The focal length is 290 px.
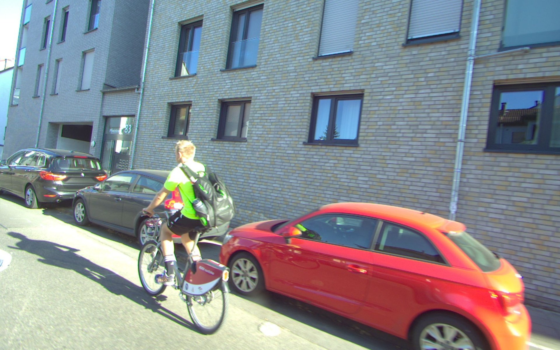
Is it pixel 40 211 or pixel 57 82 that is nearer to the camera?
pixel 40 211

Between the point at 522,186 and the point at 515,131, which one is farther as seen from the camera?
the point at 515,131

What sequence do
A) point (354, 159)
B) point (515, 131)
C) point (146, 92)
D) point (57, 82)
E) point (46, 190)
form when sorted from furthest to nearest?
1. point (57, 82)
2. point (146, 92)
3. point (515, 131)
4. point (46, 190)
5. point (354, 159)

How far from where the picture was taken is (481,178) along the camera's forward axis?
17.3 feet

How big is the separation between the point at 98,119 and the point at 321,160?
11.5m

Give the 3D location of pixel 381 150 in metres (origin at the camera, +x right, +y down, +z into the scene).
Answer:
(2.17, -0.67, 6.27)

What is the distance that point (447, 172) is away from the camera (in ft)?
18.2

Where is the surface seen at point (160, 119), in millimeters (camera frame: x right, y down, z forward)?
(-4493, -2267, 10680)

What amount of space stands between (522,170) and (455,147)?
109 cm

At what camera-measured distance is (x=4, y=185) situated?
30.6 ft

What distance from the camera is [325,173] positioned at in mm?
6878

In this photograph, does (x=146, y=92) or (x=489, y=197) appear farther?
(x=146, y=92)

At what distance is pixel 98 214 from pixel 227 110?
4.90m

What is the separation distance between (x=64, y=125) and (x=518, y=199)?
67.7ft

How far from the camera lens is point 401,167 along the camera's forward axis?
6.03 metres

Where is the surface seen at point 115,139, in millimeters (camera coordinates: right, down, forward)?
(-7319, -1857, 12724)

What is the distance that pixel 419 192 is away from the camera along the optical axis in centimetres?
579

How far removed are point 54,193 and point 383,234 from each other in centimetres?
838

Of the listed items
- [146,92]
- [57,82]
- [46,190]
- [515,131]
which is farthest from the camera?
[57,82]

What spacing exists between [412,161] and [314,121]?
2666 mm

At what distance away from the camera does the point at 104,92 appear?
42.6 ft

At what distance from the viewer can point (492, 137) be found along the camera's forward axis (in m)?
5.41

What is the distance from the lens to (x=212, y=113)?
920cm
